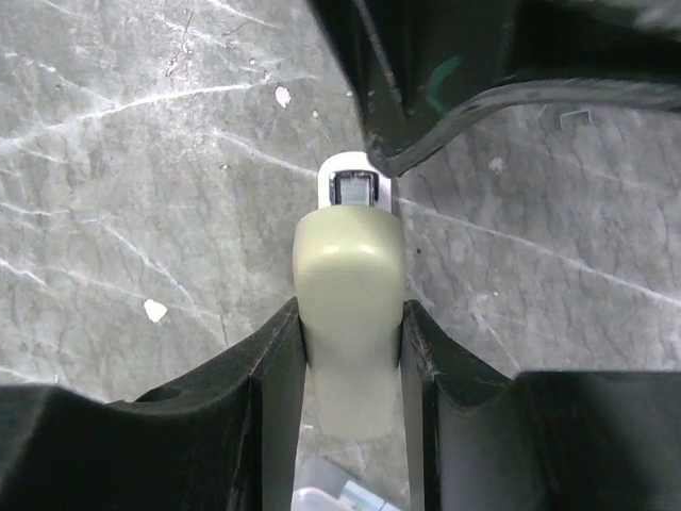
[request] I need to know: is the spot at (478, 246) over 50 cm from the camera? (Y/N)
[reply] N
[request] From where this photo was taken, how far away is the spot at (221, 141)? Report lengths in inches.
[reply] Roughly 7.8 in.
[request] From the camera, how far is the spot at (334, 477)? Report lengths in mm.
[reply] Around 205 mm.
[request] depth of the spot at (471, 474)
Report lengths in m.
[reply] Roughly 0.057 m from the viewpoint.
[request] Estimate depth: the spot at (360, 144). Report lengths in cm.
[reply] The spot at (360, 144) sits about 19.5 cm away.
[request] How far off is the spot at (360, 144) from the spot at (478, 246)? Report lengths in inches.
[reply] Around 2.6 in.
